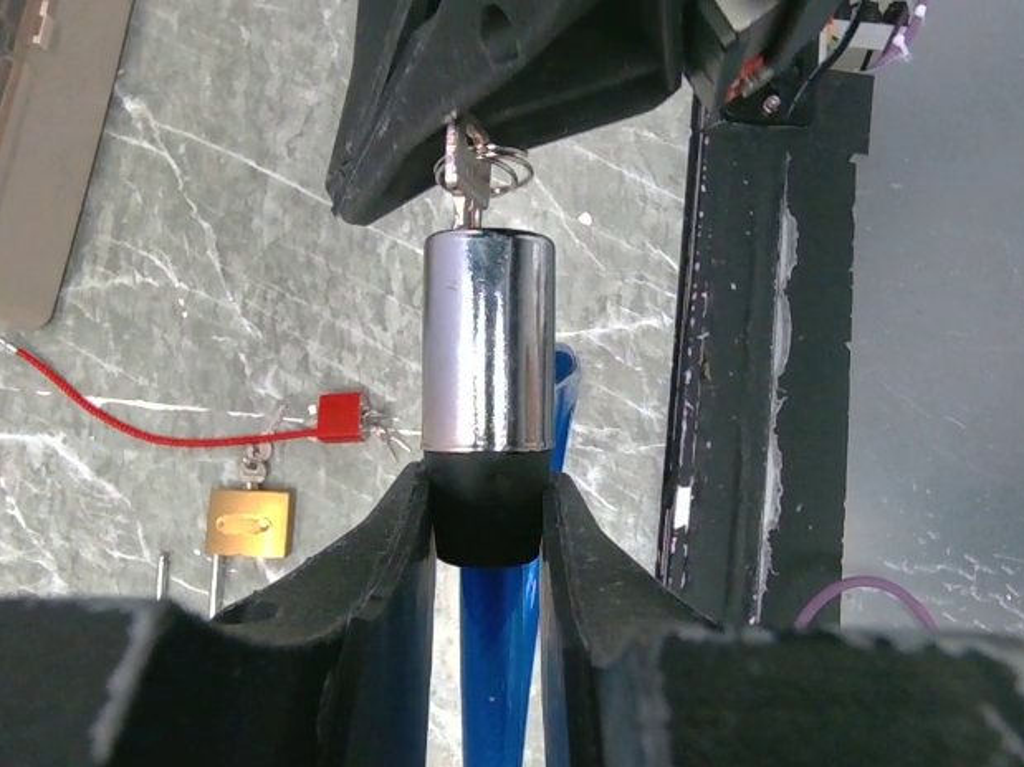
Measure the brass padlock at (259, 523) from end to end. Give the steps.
Actual size ≈ 5.7 cm
Opposite edges: (208, 521), (290, 525)
Apparent size = √((290 - 208)² + (525 - 521)²) = 82 px
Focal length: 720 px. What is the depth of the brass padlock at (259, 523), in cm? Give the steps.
Distance = focal length × actual size / apparent size = 720 × 5.7 / 82 = 50.0 cm
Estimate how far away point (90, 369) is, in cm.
52.3
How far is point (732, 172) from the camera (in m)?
0.54
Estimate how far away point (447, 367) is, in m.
0.13
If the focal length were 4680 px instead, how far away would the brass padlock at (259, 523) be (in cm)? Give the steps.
Distance = focal length × actual size / apparent size = 4680 × 5.7 / 82 = 325.3 cm
